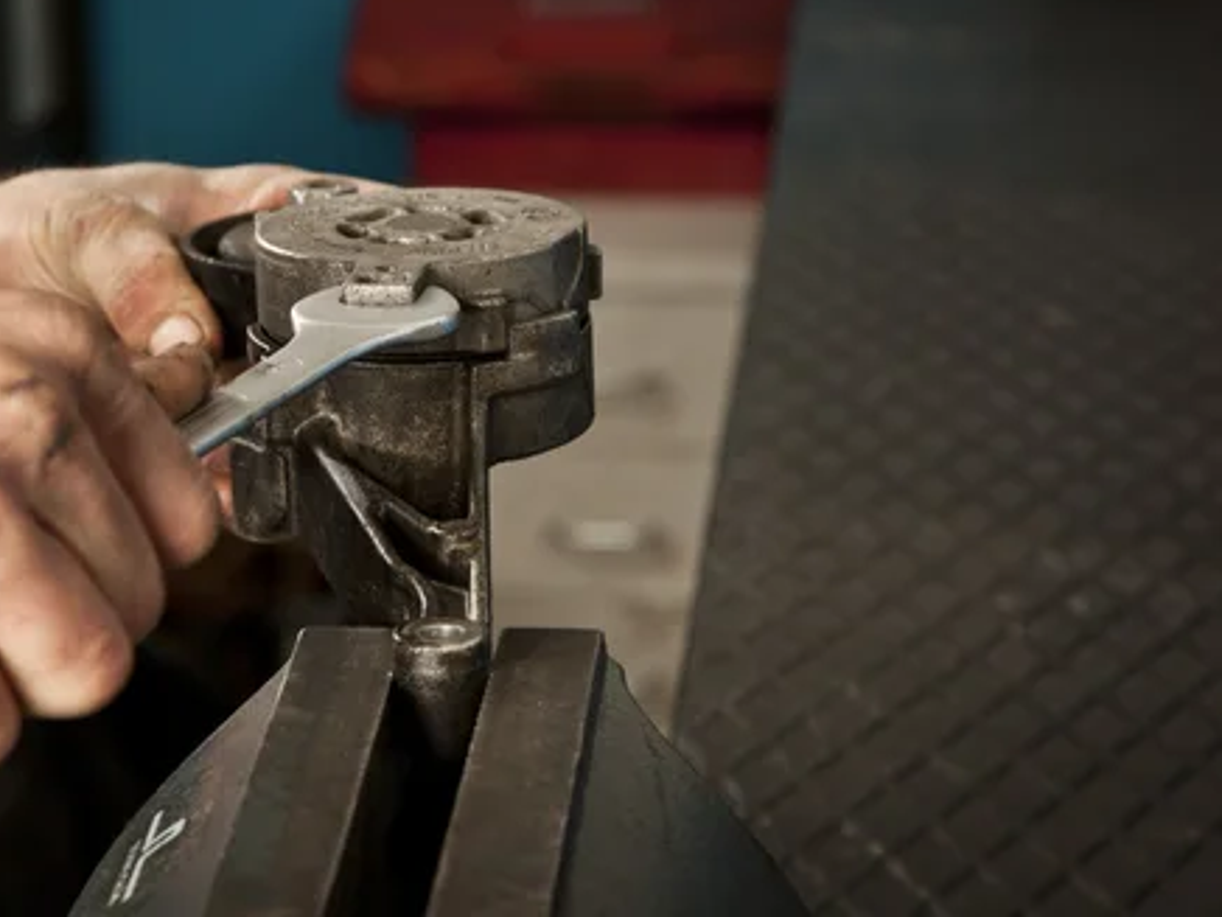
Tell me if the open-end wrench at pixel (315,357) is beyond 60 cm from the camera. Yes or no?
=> Yes.
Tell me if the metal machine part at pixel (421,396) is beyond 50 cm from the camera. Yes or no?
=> Yes.
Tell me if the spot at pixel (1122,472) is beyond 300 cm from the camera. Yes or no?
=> No.
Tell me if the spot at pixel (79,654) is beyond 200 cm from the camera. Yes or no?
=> No.
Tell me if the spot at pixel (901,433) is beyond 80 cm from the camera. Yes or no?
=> Yes.
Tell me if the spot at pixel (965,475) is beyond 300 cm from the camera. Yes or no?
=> No.
